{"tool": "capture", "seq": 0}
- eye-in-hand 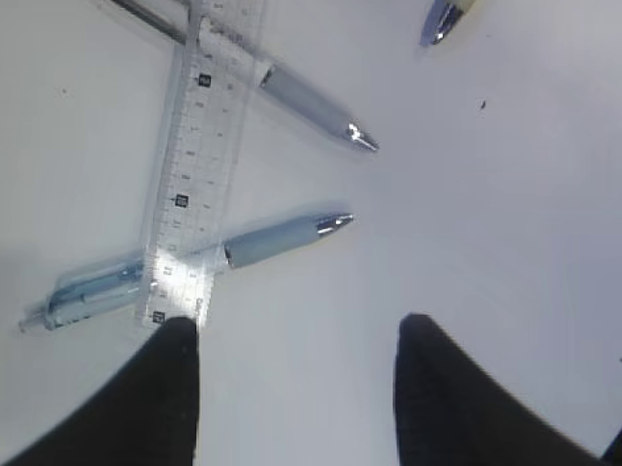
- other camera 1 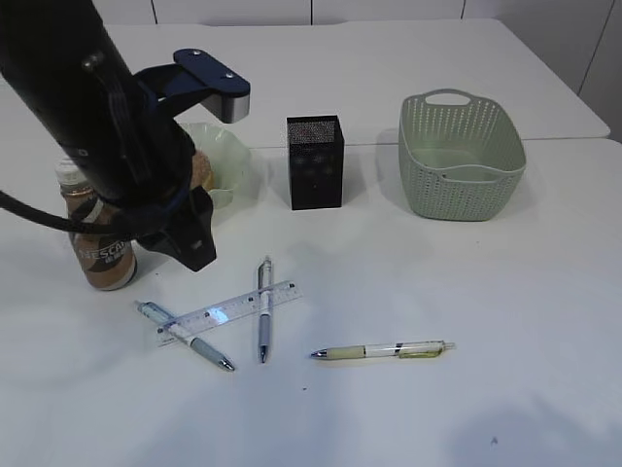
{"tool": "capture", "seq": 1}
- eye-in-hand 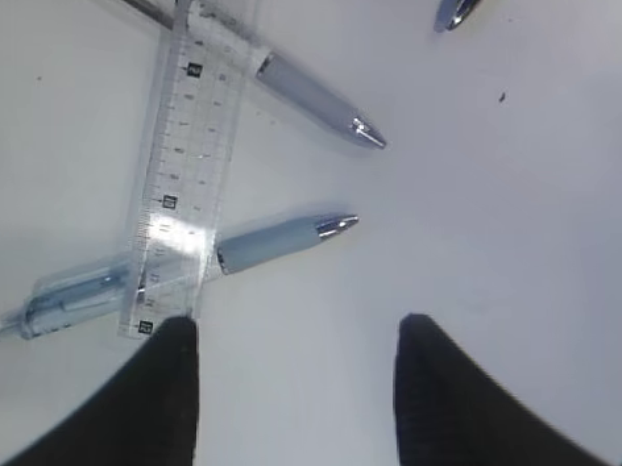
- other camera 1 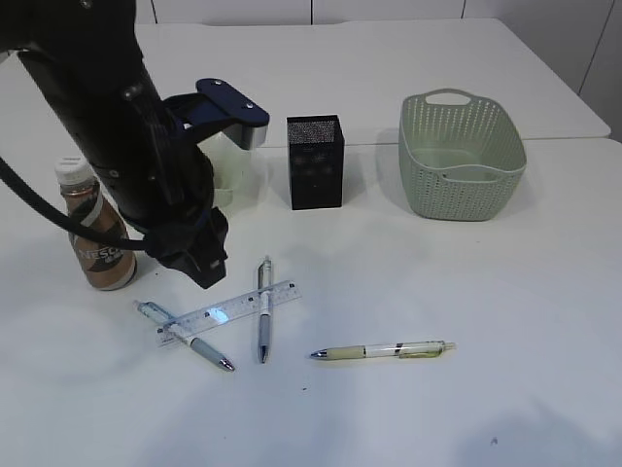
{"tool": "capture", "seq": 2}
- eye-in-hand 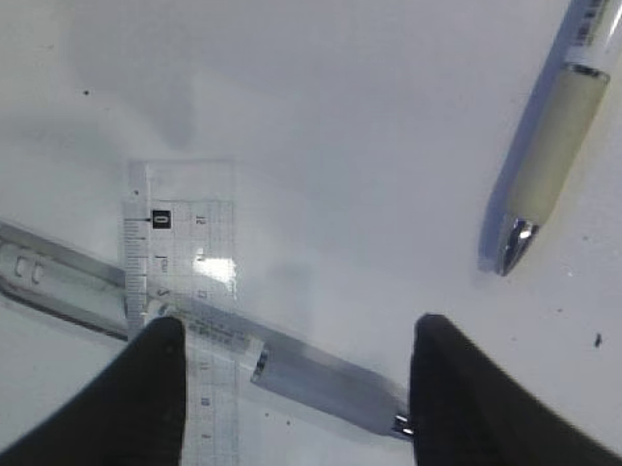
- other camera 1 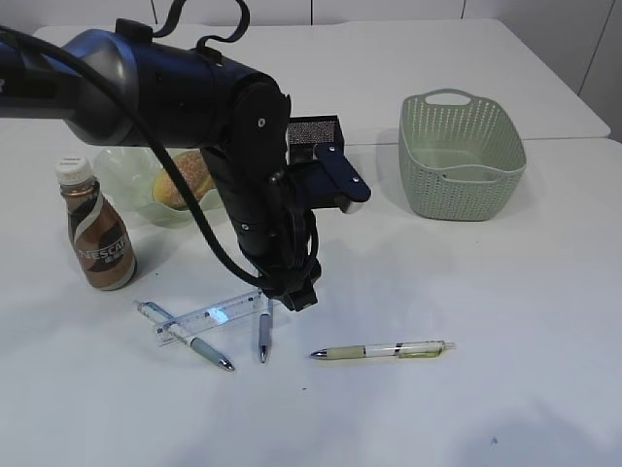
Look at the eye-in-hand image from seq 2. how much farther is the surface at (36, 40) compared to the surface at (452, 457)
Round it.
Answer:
7 centimetres.
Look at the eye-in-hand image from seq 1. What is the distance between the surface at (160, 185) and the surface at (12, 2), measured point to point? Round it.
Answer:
9 centimetres.
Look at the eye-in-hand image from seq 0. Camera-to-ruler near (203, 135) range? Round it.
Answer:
27 centimetres.
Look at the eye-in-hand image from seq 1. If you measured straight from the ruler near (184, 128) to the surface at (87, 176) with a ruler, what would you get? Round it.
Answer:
5 centimetres.
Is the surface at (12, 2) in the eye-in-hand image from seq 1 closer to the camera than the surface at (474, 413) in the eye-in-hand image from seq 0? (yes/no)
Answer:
No.
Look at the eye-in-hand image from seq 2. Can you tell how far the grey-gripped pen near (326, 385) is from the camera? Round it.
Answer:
18 centimetres.
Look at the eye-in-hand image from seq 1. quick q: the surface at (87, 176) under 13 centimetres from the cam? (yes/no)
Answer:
No.
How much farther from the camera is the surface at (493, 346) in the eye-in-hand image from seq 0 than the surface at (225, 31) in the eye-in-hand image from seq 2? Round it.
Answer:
12 centimetres.
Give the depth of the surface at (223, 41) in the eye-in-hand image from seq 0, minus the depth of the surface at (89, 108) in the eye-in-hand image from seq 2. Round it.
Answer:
8 centimetres.
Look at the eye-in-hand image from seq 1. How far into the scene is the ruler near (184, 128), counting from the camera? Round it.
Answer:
24 centimetres.
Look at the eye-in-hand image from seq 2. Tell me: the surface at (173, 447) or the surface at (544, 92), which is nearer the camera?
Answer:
The surface at (173, 447).
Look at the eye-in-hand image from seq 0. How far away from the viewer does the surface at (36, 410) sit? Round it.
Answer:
29 centimetres.
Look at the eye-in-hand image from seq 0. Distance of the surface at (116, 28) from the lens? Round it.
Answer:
27 centimetres.
